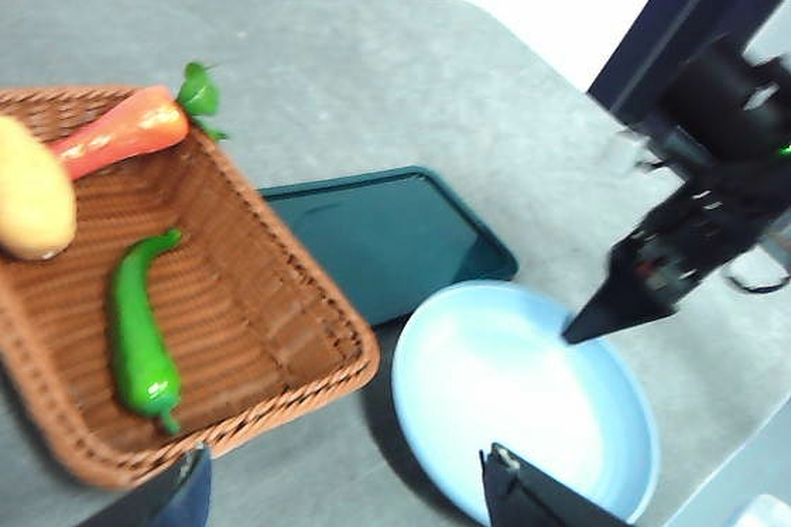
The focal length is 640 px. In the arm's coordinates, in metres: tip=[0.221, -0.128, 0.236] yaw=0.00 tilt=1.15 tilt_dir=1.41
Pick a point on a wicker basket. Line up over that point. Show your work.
Wicker basket: pixel (300, 270)
Going straight down, the gripper lands: below the image
Gap right in the image ≈ 0.024 m
Gap up in the image ≈ 0.255 m
Image right, in the arm's axes = (cos(yaw), sin(yaw)) = (cos(0.00), sin(0.00)) = (1.000, 0.000)
Image up, in the arm's axes = (-sin(yaw), cos(yaw)) = (0.000, 1.000)
Move = gap right × image right + gap up × image up = 0.024 × (1.000, 0.000) + 0.255 × (0.000, 1.000) = (0.024, 0.255) m
Goal = tip + move = (0.221, -0.128) + (0.024, 0.255) = (0.245, 0.127) m
Distance to move = √(0.024² + 0.255²) = 0.256 m
Lined up already (within 0.02 m)? 0.256 ≥ 0.02, so no
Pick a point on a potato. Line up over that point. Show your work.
Potato: pixel (7, 182)
Going straight down, the gripper lands: below the image
Gap right in the image ≈ -0.150 m
Gap up in the image ≈ 0.241 m
Image right, in the arm's axes = (cos(yaw), sin(yaw)) = (cos(0.00), sin(0.00)) = (1.000, 0.000)
Image up, in the arm's axes = (-sin(yaw), cos(yaw)) = (0.000, 1.000)
Move = gap right × image right + gap up × image up = -0.150 × (1.000, 0.000) + 0.241 × (0.000, 1.000) = (-0.150, 0.241) m
Goal = tip + move = (0.221, -0.128) + (-0.150, 0.241) = (0.071, 0.113) m
Distance to move = √((-0.150)² + 0.241²) = 0.284 m
Lined up already (within 0.02 m)? 0.284 ≥ 0.02, so no
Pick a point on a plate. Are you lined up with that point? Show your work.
Plate: pixel (523, 400)
Going straight down, the gripper lands: below the image
Gap right in the image ≈ 0.217 m
Gap up in the image ≈ 0.232 m
Image right, in the arm's axes = (cos(yaw), sin(yaw)) = (cos(0.00), sin(0.00)) = (1.000, 0.000)
Image up, in the arm's axes = (-sin(yaw), cos(yaw)) = (0.000, 1.000)
Move = gap right × image right + gap up × image up = 0.217 × (1.000, 0.000) + 0.232 × (0.000, 1.000) = (0.217, 0.232) m
Goal = tip + move = (0.221, -0.128) + (0.217, 0.232) = (0.438, 0.104) m
Distance to move = √(0.217² + 0.232²) = 0.318 m
Lined up (within 0.02 m)? 0.318 ≥ 0.02, so no
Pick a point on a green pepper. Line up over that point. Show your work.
Green pepper: pixel (139, 338)
Going straight down, the gripper lands: below the image
Gap right in the image ≈ -0.062 m
Gap up in the image ≈ 0.180 m
Image right, in the arm's axes = (cos(yaw), sin(yaw)) = (cos(0.00), sin(0.00)) = (1.000, 0.000)
Image up, in the arm's axes = (-sin(yaw), cos(yaw)) = (0.000, 1.000)
Move = gap right × image right + gap up × image up = -0.062 × (1.000, 0.000) + 0.180 × (0.000, 1.000) = (-0.062, 0.180) m
Goal = tip + move = (0.221, -0.128) + (-0.062, 0.180) = (0.159, 0.052) m
Distance to move = √((-0.062)² + 0.180²) = 0.190 m
Lined up already (within 0.02 m)? 0.190 ≥ 0.02, so no
